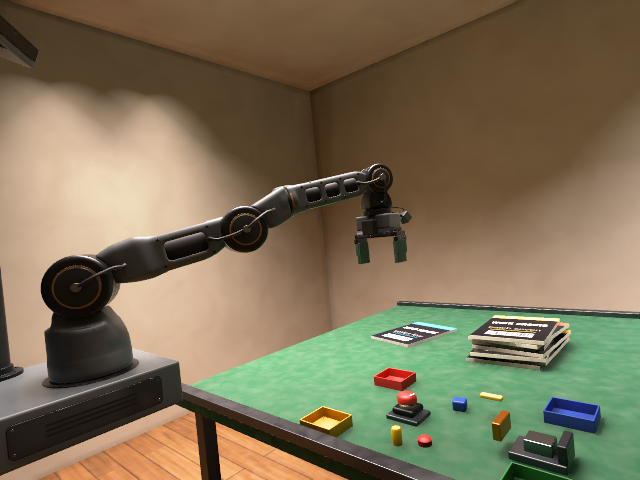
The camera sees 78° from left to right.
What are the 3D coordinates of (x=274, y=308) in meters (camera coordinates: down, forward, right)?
(0.618, 3.571, -0.410)

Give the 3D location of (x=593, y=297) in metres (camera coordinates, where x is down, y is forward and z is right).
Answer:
(0.377, 2.595, 1.793)

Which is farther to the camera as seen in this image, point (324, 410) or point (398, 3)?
point (398, 3)

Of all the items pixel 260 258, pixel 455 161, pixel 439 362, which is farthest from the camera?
pixel 260 258

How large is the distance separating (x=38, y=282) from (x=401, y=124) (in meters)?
2.88

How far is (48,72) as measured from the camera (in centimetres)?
237.3

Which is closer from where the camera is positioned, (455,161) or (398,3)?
(398,3)

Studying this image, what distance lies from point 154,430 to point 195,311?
0.83 meters

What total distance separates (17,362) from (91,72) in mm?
1803

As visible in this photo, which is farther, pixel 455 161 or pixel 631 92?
pixel 455 161

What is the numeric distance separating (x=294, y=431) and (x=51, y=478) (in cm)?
213.3

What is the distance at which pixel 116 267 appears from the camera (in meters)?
0.71

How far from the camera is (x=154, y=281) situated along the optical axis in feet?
9.10

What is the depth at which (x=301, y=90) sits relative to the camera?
4.01 metres

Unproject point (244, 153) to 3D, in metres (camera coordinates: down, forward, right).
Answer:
(-0.749, 3.428, -0.654)

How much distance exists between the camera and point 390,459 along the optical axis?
0.76m

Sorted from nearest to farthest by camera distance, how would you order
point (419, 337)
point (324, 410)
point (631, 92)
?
point (324, 410), point (419, 337), point (631, 92)

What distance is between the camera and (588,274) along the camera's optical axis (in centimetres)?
260.4

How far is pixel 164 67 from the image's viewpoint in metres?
2.93

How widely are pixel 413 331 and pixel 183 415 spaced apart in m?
2.01

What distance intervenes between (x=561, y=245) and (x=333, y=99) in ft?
7.88

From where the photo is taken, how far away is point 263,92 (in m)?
3.63

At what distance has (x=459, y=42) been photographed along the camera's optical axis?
3049 millimetres
